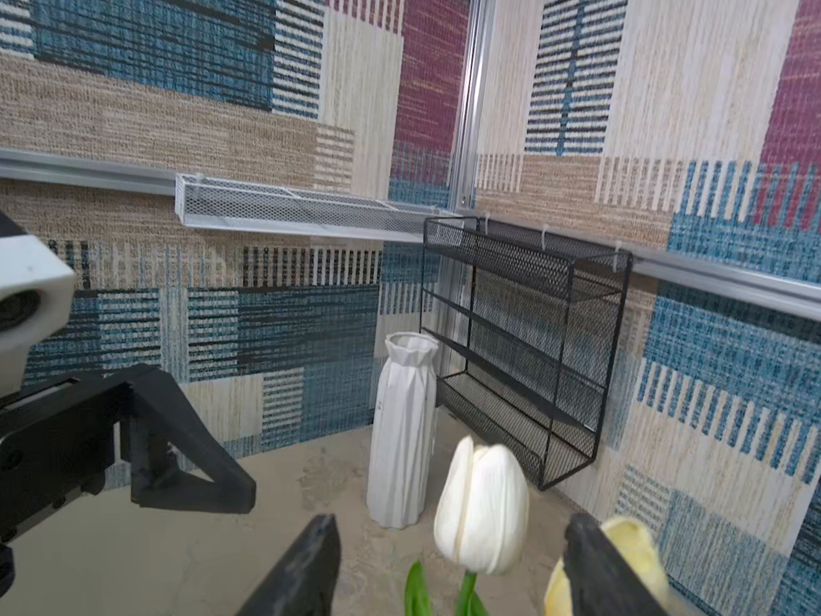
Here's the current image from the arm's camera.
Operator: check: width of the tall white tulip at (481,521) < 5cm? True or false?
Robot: true
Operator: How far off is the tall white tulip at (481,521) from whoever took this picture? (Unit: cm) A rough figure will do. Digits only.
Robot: 16
